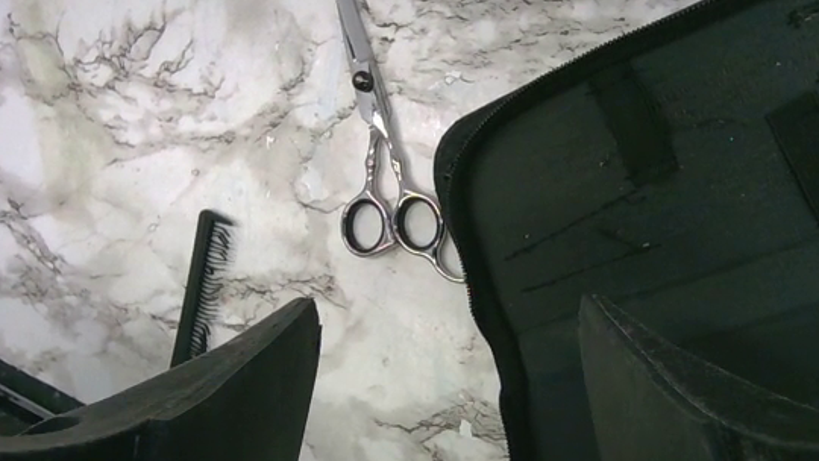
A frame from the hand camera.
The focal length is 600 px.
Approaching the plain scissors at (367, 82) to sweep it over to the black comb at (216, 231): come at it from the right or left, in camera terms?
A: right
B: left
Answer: A: right
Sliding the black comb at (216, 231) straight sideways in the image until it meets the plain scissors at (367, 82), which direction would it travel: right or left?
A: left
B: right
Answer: B: right
